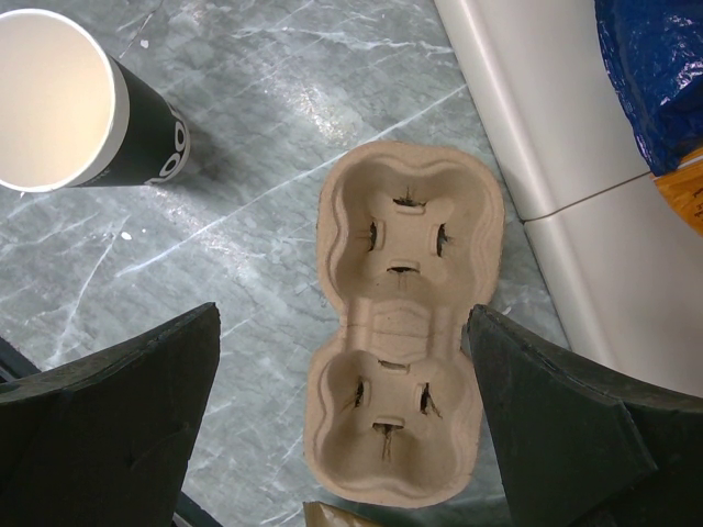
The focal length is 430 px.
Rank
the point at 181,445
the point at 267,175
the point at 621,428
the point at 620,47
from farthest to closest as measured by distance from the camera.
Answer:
the point at 267,175, the point at 620,47, the point at 181,445, the point at 621,428

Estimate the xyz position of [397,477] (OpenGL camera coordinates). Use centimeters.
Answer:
(2.3, -13.2, -26.3)

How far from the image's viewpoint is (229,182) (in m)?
0.319

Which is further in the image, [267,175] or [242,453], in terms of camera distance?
[242,453]

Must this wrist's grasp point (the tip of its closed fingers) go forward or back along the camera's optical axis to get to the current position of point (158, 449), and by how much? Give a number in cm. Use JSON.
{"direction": "back", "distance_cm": 4.5}

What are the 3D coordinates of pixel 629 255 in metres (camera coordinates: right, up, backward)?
(0.175, 0.004, -0.277)

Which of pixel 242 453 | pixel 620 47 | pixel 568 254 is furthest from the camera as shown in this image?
pixel 242 453

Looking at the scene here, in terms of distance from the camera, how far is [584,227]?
0.904ft

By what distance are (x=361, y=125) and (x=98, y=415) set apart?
26.5 cm

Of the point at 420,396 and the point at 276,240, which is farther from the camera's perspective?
the point at 276,240

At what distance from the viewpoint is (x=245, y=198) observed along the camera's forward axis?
1.047 ft

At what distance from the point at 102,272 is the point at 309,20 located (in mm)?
245

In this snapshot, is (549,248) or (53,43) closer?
(53,43)

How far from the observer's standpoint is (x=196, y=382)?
0.126 m

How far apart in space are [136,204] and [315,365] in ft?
0.626

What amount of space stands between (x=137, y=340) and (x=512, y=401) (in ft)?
0.311

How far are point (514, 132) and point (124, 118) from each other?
22.4cm

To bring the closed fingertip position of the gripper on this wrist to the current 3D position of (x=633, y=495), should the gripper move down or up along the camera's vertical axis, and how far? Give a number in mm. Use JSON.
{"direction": "down", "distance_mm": 16}

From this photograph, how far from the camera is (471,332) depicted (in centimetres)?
14.7

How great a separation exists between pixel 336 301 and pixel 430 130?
143 millimetres

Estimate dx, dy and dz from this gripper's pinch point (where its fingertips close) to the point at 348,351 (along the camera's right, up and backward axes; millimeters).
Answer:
(-1, -36, -108)

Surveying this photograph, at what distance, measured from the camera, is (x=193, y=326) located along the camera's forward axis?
0.125 metres

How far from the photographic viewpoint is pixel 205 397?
0.136 m

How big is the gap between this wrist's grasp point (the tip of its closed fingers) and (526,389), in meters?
0.068

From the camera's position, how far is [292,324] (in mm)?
326

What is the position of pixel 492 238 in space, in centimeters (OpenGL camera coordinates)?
(7.4, 1.2, -24.1)

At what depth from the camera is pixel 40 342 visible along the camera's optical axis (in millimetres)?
343
